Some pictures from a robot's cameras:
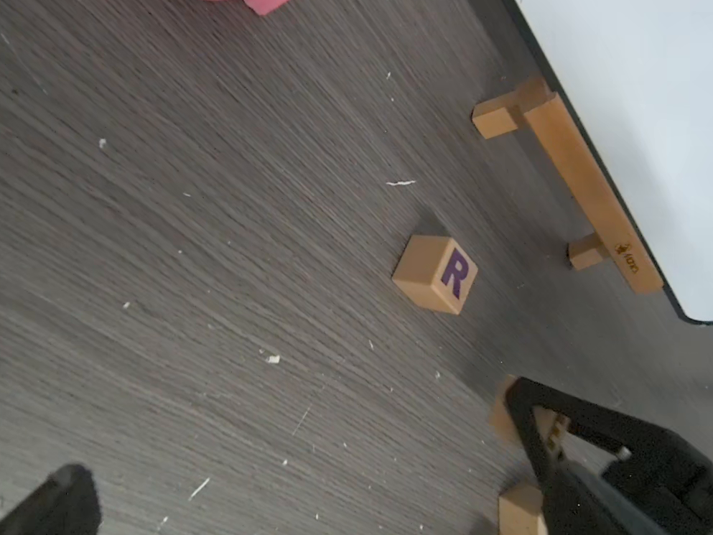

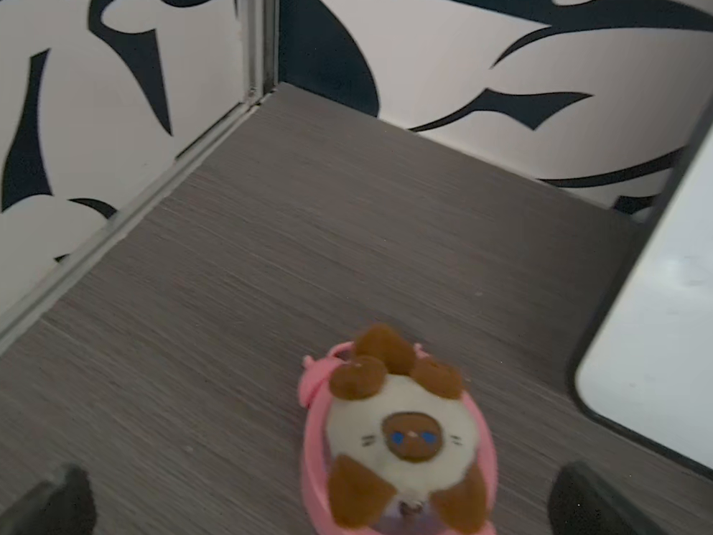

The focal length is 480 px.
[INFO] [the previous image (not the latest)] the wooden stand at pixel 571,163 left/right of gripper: Right
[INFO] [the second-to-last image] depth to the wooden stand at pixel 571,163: 29 cm
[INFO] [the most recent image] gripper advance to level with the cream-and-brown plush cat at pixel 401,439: 10 cm
